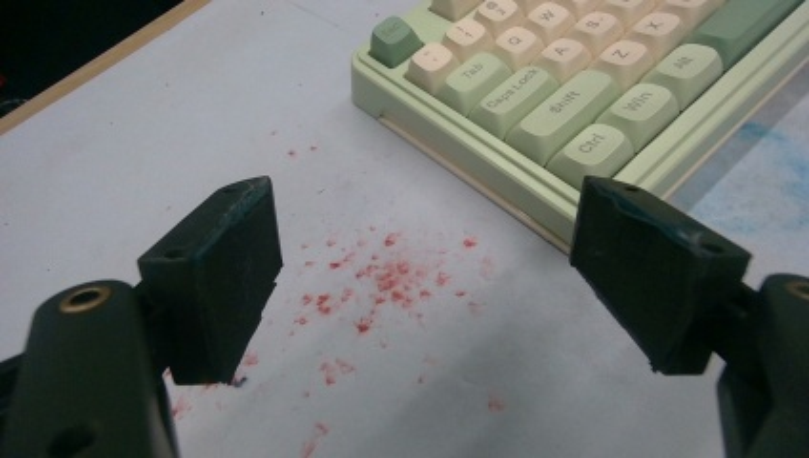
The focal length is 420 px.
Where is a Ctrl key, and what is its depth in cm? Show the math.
Position in the image: (596, 153)
Endpoints: (567, 182), (620, 129)
Size in pixels = √((620 − 567)² + (182 − 129)²) = 75 px
Physical size ≈ 2.3 cm
Depth = focal length × physical size / size in pixels = 420 × 2.3 / 75 = 12.9 cm
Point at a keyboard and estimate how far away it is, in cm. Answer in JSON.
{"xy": [546, 92], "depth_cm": 15.1}
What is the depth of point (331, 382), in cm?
14.2
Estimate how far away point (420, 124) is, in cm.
17.4
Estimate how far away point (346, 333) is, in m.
0.151
